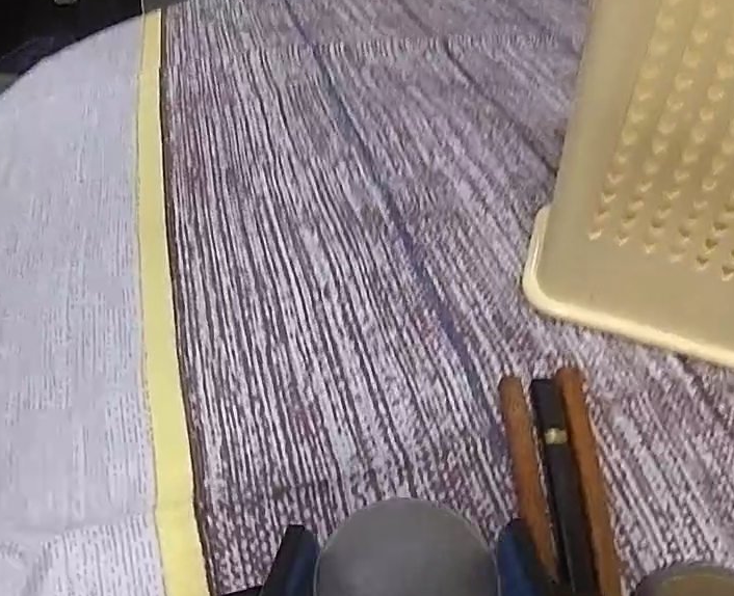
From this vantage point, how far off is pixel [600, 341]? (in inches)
about 7.9 inches

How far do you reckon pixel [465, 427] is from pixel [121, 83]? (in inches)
about 10.3 inches

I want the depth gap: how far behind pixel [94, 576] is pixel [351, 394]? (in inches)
about 1.7 inches

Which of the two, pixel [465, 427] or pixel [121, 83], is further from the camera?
pixel [121, 83]

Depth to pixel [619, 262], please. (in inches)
about 7.3 inches

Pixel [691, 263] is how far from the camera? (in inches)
about 6.9 inches

